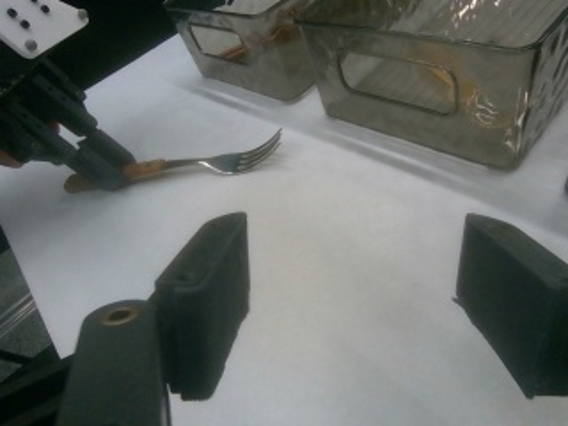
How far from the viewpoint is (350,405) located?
0.532 ft

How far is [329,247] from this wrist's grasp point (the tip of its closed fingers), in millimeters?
110

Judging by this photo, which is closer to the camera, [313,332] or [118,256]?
[313,332]

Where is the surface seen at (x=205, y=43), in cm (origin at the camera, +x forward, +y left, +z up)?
(36.3, 7.2, 15.7)

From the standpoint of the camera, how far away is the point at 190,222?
0.273 metres

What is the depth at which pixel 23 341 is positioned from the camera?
114.5 centimetres

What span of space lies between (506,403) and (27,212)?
377 millimetres

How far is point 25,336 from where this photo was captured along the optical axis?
45.46 inches

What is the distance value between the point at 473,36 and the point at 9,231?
41.9 centimetres

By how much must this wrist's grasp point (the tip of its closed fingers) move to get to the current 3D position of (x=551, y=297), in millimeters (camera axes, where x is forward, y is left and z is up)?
(-48, -27, -8)

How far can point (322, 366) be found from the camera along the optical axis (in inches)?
6.98

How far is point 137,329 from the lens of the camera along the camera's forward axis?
64 millimetres

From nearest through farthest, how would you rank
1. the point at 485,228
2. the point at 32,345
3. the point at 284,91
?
the point at 485,228, the point at 284,91, the point at 32,345

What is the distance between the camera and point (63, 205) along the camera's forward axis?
0.340 m

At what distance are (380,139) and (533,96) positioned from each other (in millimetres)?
102

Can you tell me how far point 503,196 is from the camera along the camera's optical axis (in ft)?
0.665

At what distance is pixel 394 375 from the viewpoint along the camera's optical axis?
164 millimetres

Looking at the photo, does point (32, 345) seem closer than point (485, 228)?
No

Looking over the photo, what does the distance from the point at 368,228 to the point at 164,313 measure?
16.5cm

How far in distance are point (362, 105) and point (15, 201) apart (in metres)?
0.321

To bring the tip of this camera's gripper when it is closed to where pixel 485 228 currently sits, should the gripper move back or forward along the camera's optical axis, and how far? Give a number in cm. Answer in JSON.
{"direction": "back", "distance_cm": 2.6}

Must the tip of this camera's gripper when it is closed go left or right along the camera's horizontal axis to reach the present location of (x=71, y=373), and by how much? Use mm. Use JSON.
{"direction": "left", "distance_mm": 48}

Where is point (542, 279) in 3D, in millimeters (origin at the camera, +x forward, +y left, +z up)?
(65, -46, -12)

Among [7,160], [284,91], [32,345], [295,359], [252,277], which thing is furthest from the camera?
[32,345]

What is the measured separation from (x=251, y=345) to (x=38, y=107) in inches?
9.64

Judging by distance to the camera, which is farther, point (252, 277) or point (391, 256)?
point (252, 277)

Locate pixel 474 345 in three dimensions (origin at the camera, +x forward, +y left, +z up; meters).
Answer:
(0.160, -0.083, -0.058)
